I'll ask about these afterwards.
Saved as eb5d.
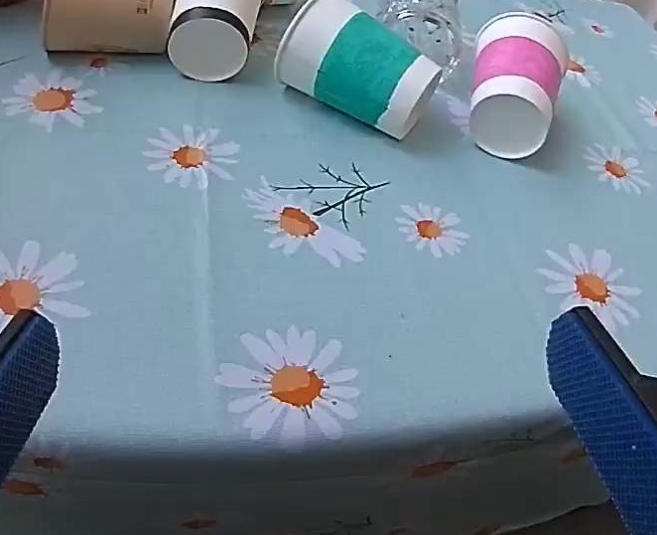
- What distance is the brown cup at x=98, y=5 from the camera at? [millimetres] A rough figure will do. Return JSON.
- {"answer_mm": 357}
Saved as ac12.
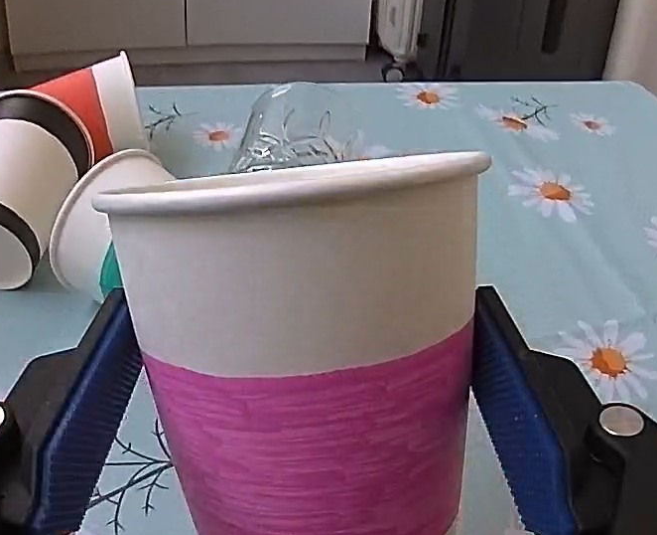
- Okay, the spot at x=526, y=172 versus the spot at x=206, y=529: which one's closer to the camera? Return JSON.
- {"answer": "spot at x=206, y=529"}
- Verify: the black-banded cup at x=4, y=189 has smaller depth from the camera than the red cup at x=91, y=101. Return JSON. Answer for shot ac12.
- {"answer": true}
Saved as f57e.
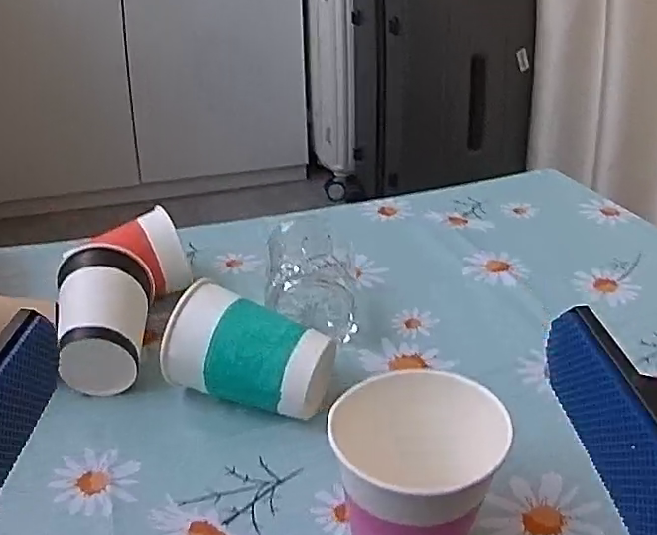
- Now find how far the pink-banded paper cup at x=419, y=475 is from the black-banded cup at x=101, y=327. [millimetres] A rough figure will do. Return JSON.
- {"answer_mm": 228}
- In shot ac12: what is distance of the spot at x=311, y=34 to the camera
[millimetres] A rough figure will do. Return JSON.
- {"answer_mm": 1596}
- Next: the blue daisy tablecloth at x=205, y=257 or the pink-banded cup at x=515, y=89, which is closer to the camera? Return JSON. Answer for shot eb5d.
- {"answer": "blue daisy tablecloth"}
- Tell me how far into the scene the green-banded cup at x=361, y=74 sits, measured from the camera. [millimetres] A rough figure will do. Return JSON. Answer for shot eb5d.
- {"answer_mm": 361}
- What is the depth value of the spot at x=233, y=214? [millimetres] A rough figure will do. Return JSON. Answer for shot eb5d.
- {"answer_mm": 327}
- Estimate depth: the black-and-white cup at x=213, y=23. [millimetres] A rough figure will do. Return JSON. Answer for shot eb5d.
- {"answer_mm": 362}
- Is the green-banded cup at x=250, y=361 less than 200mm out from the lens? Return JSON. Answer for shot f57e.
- {"answer": false}
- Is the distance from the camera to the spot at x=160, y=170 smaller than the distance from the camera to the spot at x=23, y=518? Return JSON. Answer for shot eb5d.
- {"answer": false}
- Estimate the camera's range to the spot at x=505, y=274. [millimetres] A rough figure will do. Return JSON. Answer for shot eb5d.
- {"answer_mm": 336}
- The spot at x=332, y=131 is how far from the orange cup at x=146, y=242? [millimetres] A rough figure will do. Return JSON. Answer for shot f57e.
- {"answer_mm": 1301}
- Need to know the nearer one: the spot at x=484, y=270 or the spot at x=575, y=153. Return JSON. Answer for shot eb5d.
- {"answer": "spot at x=484, y=270"}
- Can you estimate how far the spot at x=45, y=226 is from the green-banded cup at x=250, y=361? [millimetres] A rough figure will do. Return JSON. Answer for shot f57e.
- {"answer_mm": 1446}
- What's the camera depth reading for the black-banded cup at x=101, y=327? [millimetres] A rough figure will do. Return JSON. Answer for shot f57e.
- {"answer_mm": 376}
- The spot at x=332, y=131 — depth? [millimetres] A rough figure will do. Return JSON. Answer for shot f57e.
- {"answer_mm": 1707}
